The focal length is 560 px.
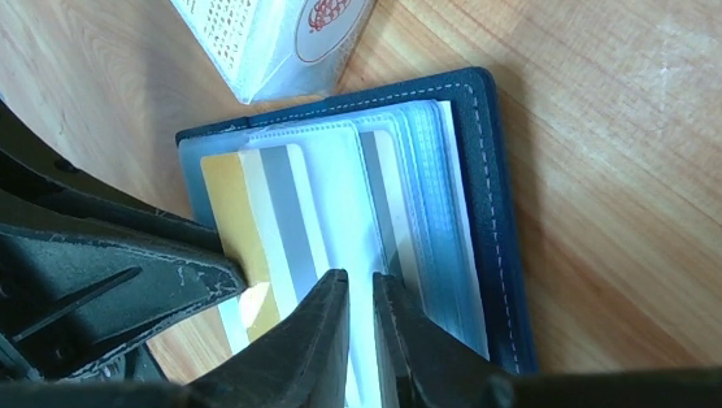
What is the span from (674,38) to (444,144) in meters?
0.048

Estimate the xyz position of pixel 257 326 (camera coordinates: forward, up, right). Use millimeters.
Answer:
(199, -44, -37)

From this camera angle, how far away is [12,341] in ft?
0.603

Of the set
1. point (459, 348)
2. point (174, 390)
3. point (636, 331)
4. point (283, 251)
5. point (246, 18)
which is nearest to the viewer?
point (174, 390)

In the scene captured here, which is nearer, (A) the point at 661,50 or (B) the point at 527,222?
(A) the point at 661,50

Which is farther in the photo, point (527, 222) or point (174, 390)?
point (527, 222)

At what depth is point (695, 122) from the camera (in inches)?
3.70

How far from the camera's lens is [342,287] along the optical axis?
0.125 m

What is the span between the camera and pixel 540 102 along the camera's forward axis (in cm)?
11.4

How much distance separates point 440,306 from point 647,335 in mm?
46

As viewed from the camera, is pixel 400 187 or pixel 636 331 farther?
pixel 400 187

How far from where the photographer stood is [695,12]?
90mm

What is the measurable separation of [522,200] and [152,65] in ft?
0.620

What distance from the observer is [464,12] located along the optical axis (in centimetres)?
12.3

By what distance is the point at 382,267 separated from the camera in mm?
148

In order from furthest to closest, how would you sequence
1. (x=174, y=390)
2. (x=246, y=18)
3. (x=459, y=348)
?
(x=246, y=18) → (x=459, y=348) → (x=174, y=390)

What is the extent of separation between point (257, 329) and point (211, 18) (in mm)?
107

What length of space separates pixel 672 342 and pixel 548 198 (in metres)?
0.037

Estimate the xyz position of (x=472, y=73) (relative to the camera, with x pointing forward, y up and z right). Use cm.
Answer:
(11.7, 2.7, 2.3)

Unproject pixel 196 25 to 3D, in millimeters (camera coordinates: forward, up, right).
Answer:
(153, 49, -45)

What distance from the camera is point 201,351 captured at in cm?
29.5

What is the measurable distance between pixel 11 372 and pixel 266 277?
0.094m

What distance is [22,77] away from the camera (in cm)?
42.2
